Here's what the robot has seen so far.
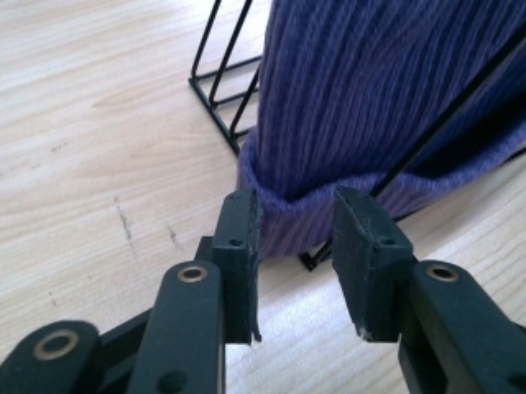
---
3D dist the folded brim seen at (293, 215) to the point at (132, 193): 4.4 in
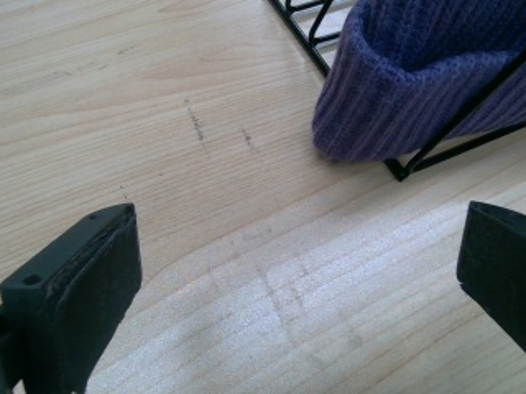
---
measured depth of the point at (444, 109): 5.2 in
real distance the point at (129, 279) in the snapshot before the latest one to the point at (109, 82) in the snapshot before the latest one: 6.0 in
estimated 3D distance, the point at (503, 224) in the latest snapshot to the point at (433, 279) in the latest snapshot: 2.7 in
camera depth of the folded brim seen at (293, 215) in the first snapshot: 5.2 in
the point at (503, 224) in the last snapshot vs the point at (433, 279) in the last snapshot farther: The point at (433, 279) in the last snapshot
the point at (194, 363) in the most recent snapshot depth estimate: 5.2 in
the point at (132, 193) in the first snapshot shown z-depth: 8.0 in
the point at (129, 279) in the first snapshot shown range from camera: 7.0 in
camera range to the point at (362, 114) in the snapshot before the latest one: 5.0 in
